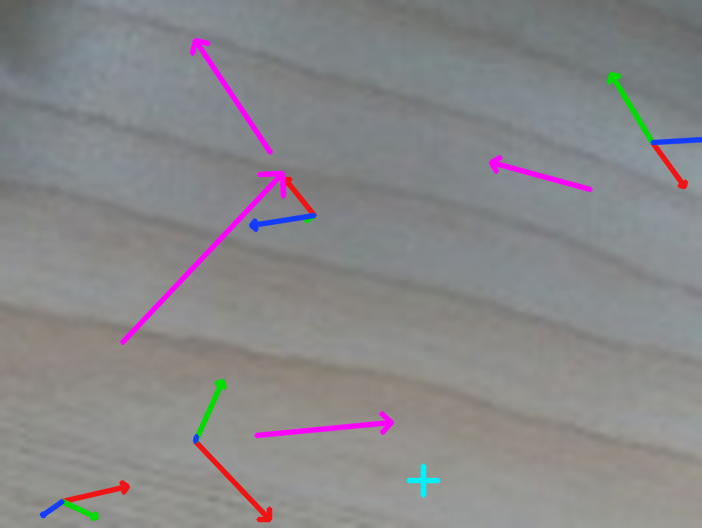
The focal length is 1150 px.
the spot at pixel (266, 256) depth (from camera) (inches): 4.6
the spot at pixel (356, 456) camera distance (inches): 5.1
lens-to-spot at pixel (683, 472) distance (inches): 4.9
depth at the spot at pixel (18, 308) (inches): 4.9
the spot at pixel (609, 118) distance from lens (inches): 4.2
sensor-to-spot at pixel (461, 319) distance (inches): 4.7
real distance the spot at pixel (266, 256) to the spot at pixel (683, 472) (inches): 2.0
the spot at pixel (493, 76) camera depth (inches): 4.2
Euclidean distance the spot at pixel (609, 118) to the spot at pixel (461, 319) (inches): 1.0
